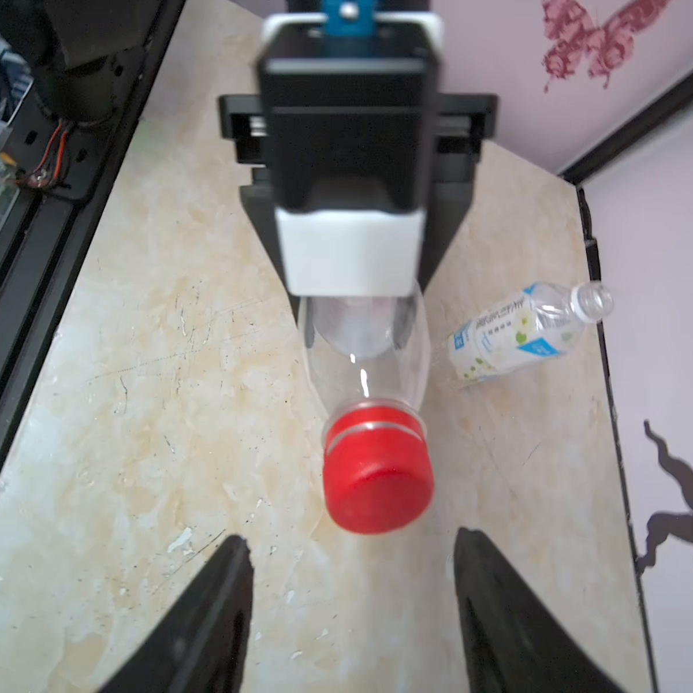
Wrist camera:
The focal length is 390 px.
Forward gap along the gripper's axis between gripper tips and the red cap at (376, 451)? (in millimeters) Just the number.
19
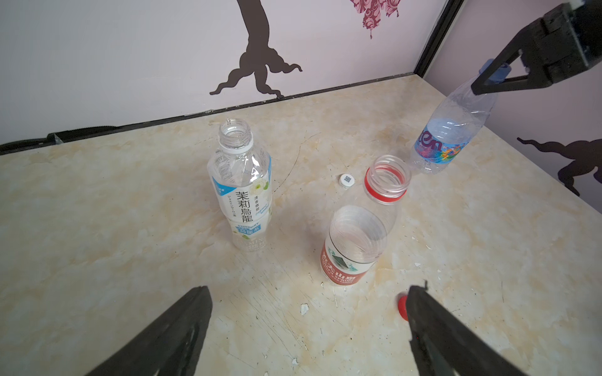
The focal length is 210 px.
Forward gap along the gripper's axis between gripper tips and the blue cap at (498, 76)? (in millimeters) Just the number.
247
